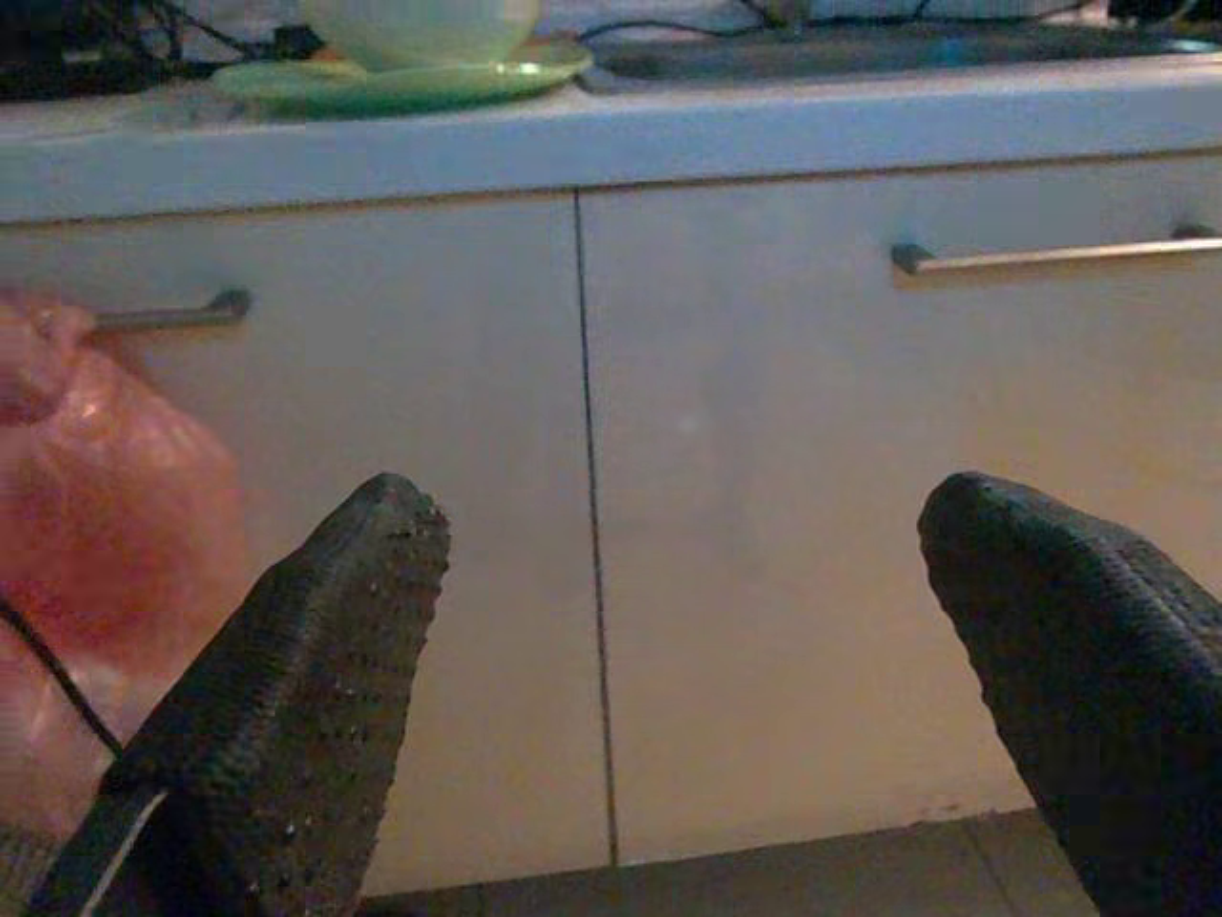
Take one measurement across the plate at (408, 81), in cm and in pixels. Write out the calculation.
Actual span ≈ 20.2 cm
Edges: (229, 96), (585, 67)
Apparent span = √((585 - 229)² + (96 - 67)²) = 357 px
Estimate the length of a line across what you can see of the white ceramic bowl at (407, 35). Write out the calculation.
Actual span ≈ 11.8 cm
Edges: (319, 35), (527, 35)
Apparent span = 527 - 319 = 208 px
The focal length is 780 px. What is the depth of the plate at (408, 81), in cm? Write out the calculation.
Depth = focal length · actual span / apparent span = 780 · 20.2 / 357 = 44.1 cm
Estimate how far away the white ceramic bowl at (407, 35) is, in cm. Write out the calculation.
Depth = focal length · actual span / apparent span = 780 · 11.8 / 208 = 44.2 cm
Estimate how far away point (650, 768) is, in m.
0.702
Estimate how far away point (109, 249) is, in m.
0.401
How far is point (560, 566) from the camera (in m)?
0.558
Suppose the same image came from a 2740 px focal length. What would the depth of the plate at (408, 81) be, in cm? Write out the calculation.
Depth = focal length · actual span / apparent span = 2740 · 20.2 / 357 = 155.0 cm
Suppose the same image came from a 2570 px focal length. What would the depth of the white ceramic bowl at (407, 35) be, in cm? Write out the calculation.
Depth = focal length · actual span / apparent span = 2570 · 11.8 / 208 = 145.8 cm
